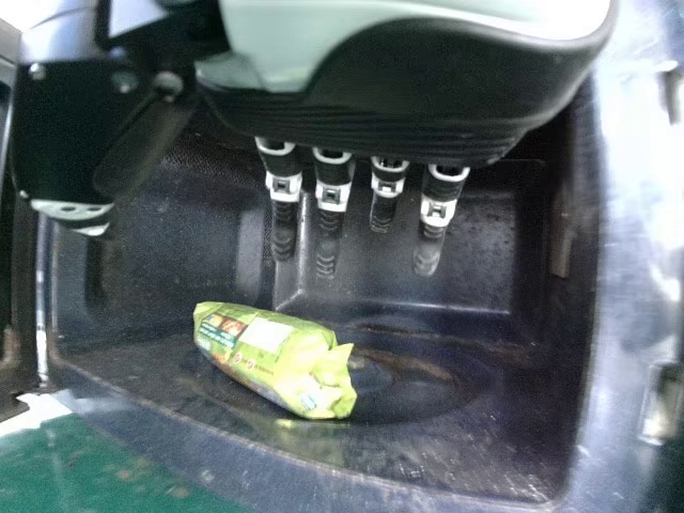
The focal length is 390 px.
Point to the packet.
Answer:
[276,359]

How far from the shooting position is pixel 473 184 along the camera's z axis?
0.40 meters

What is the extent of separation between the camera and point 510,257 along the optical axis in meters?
0.38
